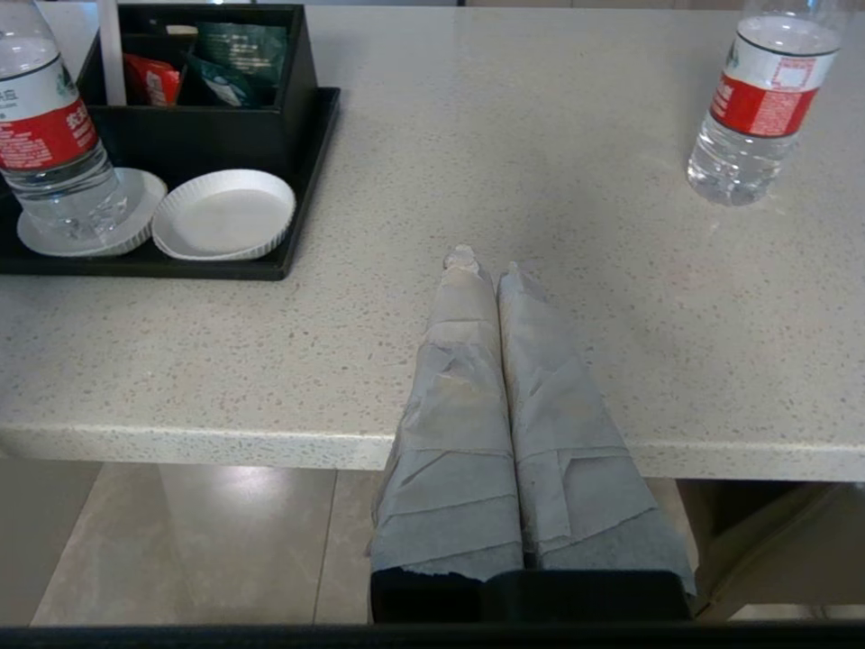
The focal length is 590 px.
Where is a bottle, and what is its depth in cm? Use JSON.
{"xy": [787, 41], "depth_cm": 35.7}
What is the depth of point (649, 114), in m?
0.514
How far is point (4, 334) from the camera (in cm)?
37.1
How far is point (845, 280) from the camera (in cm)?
38.1
